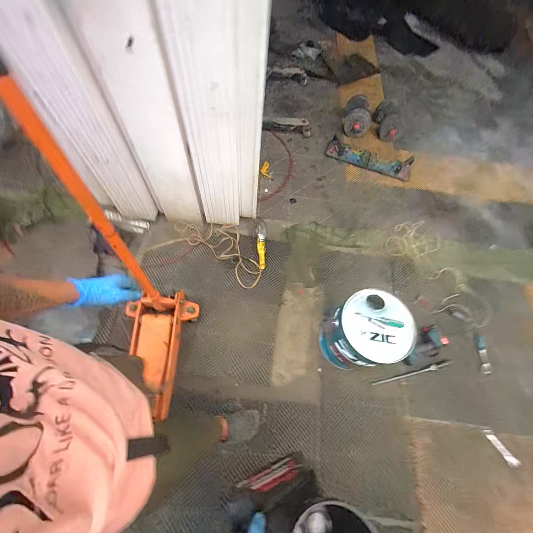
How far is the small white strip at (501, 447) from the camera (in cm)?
120.0
